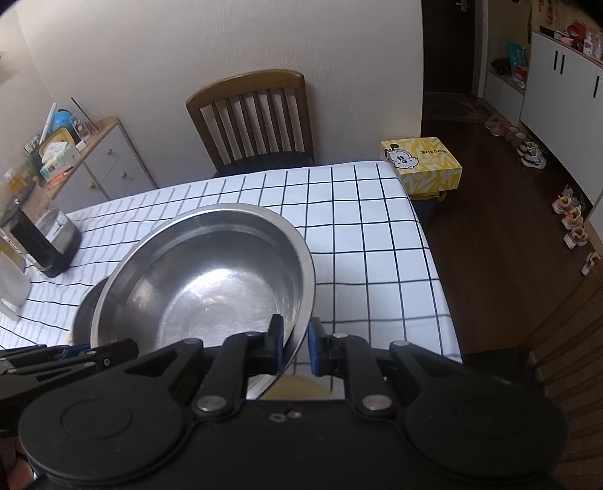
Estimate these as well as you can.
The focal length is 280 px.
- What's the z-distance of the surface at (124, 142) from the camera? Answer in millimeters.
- Estimated at 1045 mm.
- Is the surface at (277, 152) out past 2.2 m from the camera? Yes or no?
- no
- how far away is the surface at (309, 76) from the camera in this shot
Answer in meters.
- Somewhere near 0.883 m.
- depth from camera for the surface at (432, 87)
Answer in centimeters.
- The surface at (432, 87) sits about 212.8 cm away.
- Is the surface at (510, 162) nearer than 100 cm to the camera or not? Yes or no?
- no
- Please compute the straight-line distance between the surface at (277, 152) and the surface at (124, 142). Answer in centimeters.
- 72.5 cm or so.
